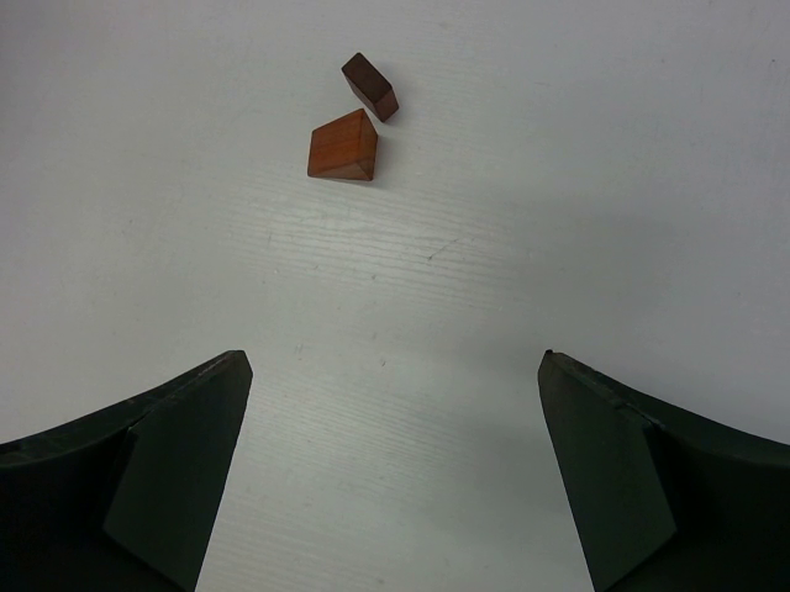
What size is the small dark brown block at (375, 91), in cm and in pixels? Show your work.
True size ≈ 3.9 cm
Opposite edges: (348, 61), (394, 113)
Apparent size = sqrt((394 - 348)^2 + (113 - 61)^2) = 69 px
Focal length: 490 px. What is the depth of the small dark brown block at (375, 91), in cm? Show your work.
Distance = focal length * true size / apparent size = 490 * 3.9 / 69 = 27.7 cm
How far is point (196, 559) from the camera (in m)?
0.11
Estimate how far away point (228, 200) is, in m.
0.31
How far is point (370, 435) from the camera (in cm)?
28.9
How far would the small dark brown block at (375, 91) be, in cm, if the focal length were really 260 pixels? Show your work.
Distance = focal length * true size / apparent size = 260 * 3.9 / 69 = 14.7 cm
